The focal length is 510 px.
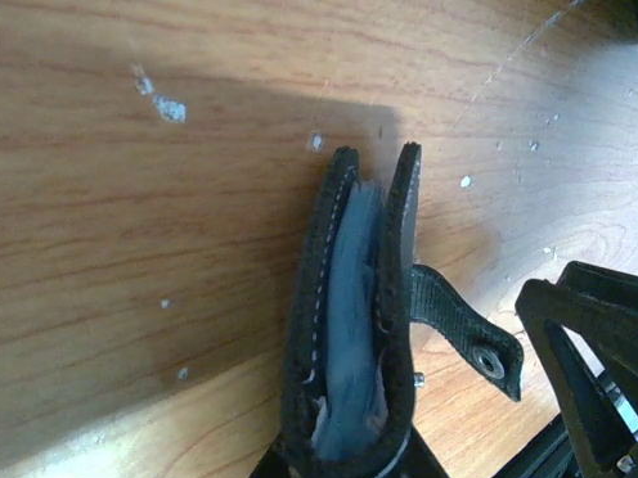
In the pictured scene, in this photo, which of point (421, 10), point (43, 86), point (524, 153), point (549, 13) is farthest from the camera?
point (524, 153)

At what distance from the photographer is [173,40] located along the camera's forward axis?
7.5 cm

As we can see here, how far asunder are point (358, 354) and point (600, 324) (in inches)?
3.86

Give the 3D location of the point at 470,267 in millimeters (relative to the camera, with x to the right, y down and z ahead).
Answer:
(52, 10, 170)

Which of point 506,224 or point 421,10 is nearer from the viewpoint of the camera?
point 421,10

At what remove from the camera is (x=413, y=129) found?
0.12 metres

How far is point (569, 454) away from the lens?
0.39 meters

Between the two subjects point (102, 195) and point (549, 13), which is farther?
point (549, 13)

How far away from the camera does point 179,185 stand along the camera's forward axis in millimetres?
84

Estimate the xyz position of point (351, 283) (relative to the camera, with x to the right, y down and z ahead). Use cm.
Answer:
(0.6, 0.8, 9.1)

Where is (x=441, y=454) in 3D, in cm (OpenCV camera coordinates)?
(5.4, 9.5, 21.5)

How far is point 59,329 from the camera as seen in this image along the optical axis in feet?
0.26

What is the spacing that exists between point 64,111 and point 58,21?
0.036 feet

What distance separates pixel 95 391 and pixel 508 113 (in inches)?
5.19

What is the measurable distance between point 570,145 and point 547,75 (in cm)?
4.4

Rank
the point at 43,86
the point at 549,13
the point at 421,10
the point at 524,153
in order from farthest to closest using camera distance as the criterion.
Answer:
the point at 524,153, the point at 549,13, the point at 421,10, the point at 43,86

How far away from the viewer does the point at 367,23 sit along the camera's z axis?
3.94 inches

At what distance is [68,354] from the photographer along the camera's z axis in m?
0.08

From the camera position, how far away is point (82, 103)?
7.0 cm

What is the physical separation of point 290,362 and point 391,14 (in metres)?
0.07

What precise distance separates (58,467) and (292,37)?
0.278 feet

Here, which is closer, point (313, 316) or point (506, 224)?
point (313, 316)

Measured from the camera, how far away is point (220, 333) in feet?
0.33
